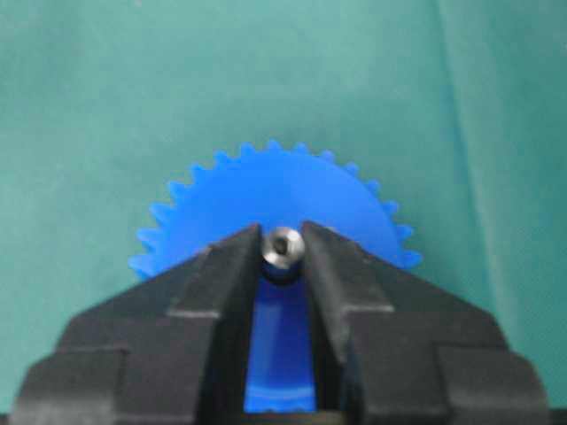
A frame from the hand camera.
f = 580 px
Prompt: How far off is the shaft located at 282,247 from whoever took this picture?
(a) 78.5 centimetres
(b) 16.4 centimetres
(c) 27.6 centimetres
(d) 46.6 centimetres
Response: b

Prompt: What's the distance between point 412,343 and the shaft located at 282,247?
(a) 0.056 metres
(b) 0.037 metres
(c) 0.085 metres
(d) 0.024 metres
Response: c

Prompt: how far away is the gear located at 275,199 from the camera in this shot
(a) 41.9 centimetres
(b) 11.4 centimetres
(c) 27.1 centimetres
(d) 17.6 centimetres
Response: d

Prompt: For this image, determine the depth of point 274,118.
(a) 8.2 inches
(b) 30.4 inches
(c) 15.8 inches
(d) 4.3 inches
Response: a

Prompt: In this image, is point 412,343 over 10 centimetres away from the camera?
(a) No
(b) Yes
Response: a

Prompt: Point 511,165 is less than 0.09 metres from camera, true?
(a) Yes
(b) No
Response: b

